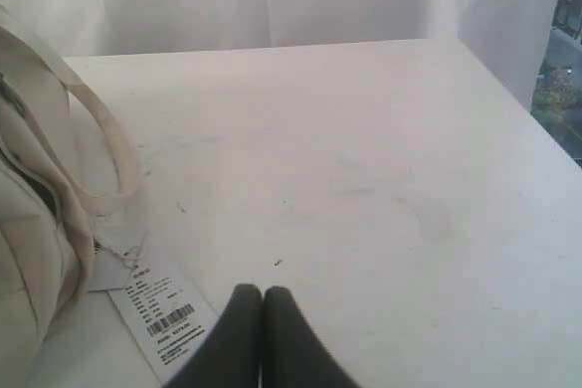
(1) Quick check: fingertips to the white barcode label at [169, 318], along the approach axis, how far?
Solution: approximately 160 millimeters
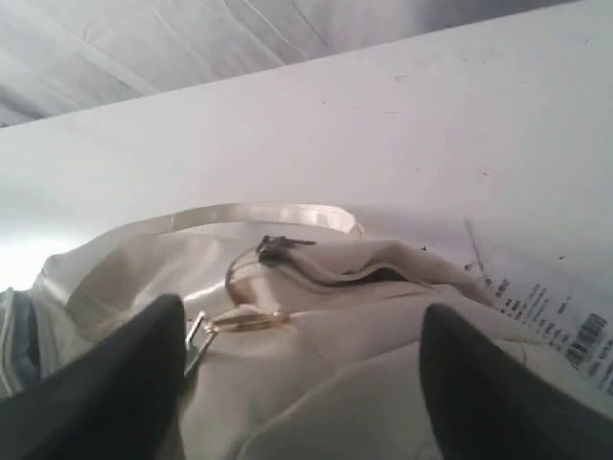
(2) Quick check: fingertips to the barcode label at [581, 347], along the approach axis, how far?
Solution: approximately 105 millimeters
